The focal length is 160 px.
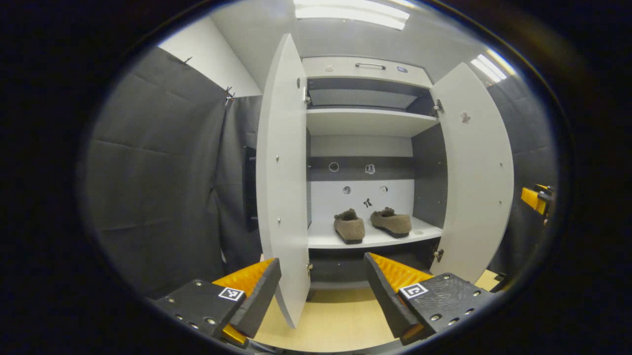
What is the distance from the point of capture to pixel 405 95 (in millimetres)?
517

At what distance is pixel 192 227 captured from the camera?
692mm

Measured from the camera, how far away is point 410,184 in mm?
669

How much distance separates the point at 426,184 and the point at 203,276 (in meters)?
1.409

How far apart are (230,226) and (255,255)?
0.954 ft

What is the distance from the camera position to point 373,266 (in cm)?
11.2

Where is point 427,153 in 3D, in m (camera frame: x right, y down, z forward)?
(0.485, -0.122, 0.558)

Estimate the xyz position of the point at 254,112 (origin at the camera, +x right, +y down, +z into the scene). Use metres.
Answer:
(-0.482, -0.579, 1.069)

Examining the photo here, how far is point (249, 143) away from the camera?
40.73 inches

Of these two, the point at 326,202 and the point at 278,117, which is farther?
the point at 326,202

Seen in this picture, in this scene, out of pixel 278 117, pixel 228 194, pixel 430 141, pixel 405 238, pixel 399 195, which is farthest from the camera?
pixel 228 194

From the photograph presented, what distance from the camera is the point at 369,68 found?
1.499ft

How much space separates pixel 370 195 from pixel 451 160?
0.404m

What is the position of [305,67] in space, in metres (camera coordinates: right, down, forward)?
(-0.043, -0.484, 0.472)

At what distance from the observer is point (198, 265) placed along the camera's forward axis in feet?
2.092

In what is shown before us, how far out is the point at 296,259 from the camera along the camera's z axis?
0.298 m

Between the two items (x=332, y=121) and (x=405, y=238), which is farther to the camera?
(x=332, y=121)

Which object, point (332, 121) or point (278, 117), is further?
point (332, 121)

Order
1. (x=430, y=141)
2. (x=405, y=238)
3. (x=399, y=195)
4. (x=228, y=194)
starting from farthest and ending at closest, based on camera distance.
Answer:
(x=228, y=194)
(x=399, y=195)
(x=430, y=141)
(x=405, y=238)

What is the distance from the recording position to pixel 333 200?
70.8 cm

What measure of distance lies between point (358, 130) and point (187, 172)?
0.973 metres

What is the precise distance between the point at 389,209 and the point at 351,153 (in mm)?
335

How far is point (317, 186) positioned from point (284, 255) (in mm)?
509
